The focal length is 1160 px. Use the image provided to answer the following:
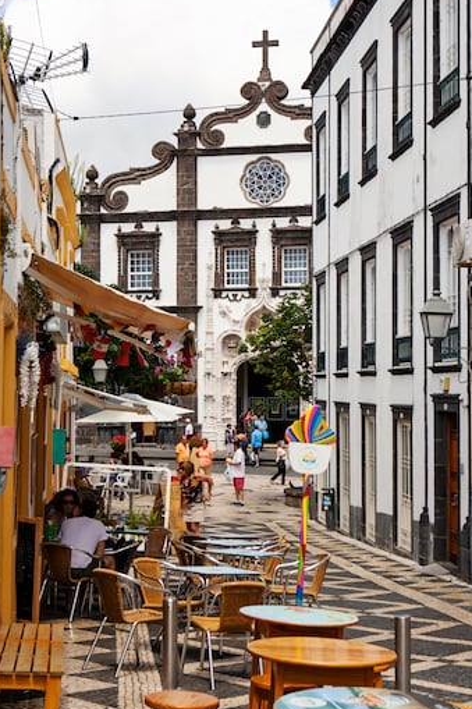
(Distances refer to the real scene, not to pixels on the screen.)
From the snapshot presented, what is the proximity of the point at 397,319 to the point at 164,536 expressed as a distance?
22.8 feet

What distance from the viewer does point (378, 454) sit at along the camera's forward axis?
19.4 meters

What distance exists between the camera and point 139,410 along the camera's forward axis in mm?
17274

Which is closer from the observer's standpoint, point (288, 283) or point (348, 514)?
point (348, 514)

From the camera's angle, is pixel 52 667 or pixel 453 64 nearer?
pixel 52 667

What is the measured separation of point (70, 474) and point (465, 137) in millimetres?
12246

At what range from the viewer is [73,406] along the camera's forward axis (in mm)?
25717

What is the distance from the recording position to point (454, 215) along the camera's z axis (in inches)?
598

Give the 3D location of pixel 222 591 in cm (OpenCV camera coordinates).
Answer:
(-10, 177, 864)

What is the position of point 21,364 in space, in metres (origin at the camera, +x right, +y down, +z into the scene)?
(-1.92, 0.09, 10.36)

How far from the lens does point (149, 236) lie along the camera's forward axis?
4467 centimetres

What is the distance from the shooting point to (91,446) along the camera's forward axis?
4197 cm

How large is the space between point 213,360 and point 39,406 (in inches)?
1125

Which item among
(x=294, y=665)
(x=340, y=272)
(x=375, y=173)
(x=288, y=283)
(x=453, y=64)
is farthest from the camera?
(x=288, y=283)

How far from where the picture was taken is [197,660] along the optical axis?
9.23 m

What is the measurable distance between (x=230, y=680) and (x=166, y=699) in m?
2.93

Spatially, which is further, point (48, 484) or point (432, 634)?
point (48, 484)

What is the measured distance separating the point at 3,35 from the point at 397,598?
7418 mm

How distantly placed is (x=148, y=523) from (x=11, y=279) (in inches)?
306

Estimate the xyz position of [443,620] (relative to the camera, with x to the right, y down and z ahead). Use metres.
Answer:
(2.04, 2.62, 11.39)

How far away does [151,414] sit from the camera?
58.0ft

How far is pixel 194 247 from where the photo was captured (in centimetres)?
4454

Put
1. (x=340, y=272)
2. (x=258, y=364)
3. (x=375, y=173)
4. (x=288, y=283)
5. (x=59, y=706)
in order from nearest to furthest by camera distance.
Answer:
(x=59, y=706)
(x=375, y=173)
(x=340, y=272)
(x=258, y=364)
(x=288, y=283)
